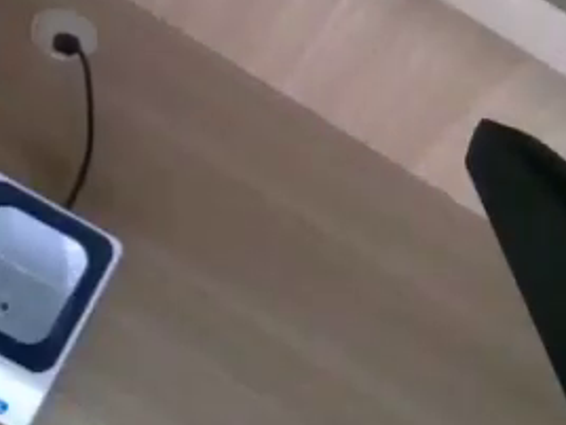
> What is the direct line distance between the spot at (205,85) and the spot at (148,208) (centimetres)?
13.8 centimetres.
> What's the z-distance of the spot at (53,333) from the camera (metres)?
0.377 metres.
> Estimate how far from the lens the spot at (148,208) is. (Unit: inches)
20.0 inches.
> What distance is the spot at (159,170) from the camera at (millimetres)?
530 millimetres.
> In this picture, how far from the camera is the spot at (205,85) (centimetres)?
59.0 centimetres.
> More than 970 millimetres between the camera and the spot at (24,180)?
No.
